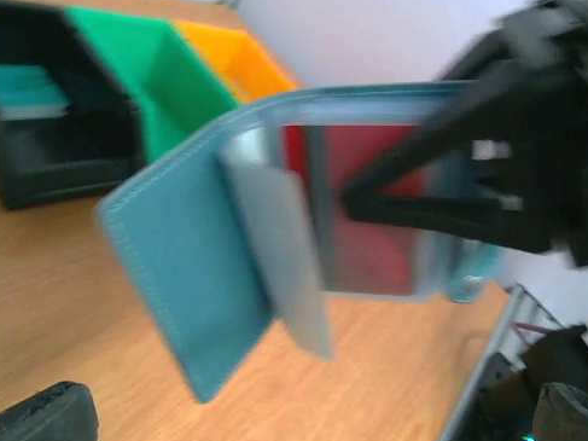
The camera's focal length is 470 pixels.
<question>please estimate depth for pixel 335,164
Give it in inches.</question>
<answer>7.2 inches.</answer>
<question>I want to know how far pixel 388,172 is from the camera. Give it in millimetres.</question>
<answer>Roughly 171 millimetres from the viewpoint.</answer>
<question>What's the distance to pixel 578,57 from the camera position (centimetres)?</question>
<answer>It's about 13.4 centimetres away.</answer>
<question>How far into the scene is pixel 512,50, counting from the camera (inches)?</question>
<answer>Its depth is about 6.1 inches.</answer>
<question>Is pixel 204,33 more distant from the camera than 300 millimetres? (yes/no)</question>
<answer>yes</answer>
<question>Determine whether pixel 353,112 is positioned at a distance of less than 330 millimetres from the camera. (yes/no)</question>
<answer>yes</answer>
